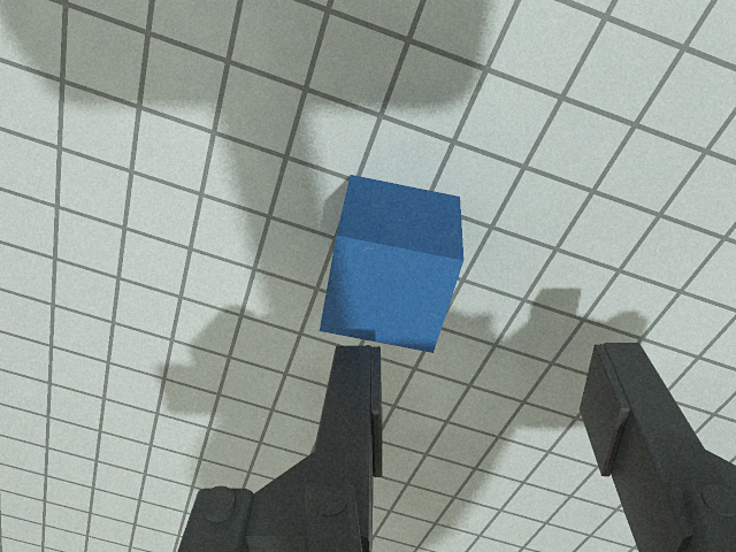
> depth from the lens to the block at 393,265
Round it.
approximately 11 cm
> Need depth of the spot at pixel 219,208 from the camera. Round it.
approximately 13 cm
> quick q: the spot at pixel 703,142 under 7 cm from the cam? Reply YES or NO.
NO
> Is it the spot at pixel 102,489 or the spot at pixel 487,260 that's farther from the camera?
the spot at pixel 102,489
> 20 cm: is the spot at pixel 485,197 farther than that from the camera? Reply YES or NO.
NO
